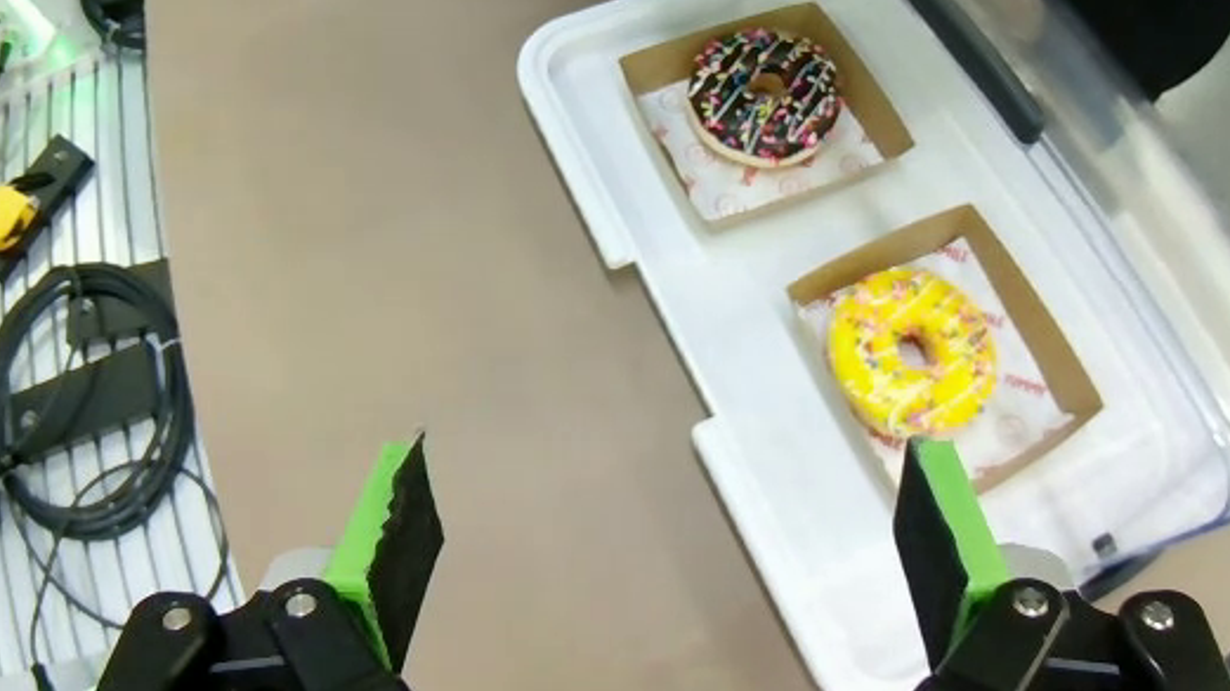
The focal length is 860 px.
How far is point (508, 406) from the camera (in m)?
0.45
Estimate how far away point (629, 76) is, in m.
0.53
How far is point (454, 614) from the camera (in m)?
0.39
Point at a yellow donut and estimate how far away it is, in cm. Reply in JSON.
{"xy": [900, 305], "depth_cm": 43.5}
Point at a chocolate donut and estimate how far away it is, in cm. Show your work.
Pixel: (766, 100)
Opposite edges: (692, 80), (836, 116)
Span in the image = sqrt((836 - 692)^2 + (116 - 80)^2) = 148 px
True span: about 8.9 cm
Depth = focal length * true span / span in the image = 860 * 8.9 / 148 = 51.7 cm
